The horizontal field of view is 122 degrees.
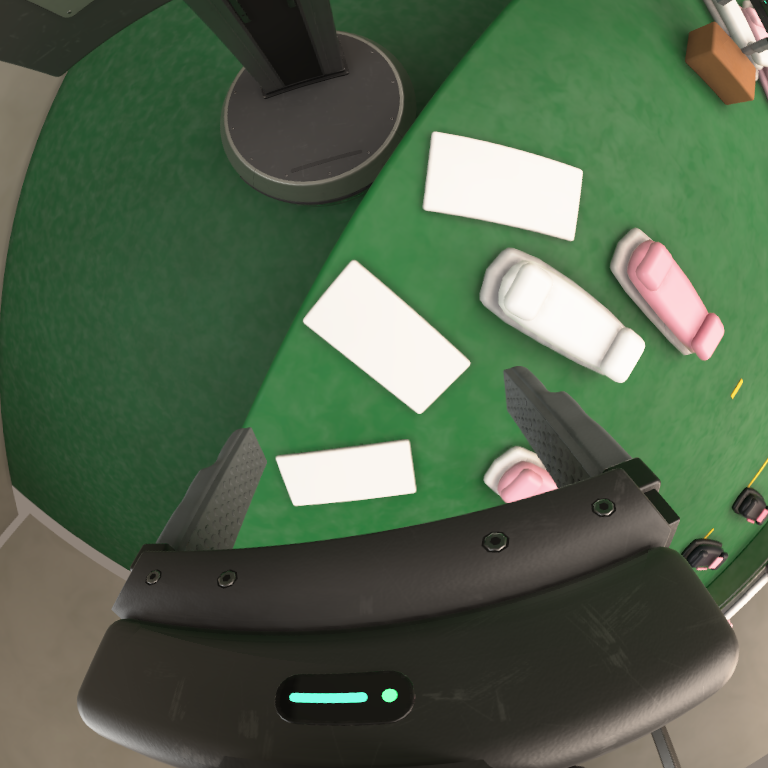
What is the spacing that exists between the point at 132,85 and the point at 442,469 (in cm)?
167.4

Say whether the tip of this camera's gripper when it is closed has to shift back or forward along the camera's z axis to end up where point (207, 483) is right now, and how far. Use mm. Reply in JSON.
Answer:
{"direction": "back", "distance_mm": 38}

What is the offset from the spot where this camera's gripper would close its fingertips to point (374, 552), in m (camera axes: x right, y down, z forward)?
(0.001, 0.015, -0.093)

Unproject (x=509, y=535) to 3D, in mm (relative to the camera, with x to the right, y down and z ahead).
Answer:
(21, 26, 55)

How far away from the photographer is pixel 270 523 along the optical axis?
2.075ft

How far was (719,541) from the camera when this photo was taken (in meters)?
0.79

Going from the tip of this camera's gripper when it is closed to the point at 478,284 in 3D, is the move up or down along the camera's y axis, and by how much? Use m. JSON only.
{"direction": "up", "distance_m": 0.150}

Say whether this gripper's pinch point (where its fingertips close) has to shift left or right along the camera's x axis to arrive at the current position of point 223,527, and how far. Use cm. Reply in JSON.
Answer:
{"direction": "left", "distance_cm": 5.3}

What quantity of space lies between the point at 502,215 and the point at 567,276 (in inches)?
5.31

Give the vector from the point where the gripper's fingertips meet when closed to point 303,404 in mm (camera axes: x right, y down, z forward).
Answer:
(-118, 16, 379)

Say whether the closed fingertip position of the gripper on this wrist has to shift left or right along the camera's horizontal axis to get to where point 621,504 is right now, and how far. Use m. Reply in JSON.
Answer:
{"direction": "right", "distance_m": 0.045}

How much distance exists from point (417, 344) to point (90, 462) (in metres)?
1.95

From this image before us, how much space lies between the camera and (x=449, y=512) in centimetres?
62.7

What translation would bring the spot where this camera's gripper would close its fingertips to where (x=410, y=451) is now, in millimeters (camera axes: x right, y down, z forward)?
(44, 91, 408)

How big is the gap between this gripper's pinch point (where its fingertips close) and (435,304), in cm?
35.3

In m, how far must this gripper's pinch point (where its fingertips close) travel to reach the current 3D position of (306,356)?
0.37

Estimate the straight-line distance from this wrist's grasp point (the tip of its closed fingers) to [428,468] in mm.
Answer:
456

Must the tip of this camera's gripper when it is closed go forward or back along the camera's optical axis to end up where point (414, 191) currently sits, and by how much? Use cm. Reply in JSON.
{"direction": "forward", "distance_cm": 26.2}

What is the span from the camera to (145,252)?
3.518 feet

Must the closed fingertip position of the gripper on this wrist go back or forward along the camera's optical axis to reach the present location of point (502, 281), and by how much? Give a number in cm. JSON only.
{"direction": "forward", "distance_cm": 27.5}
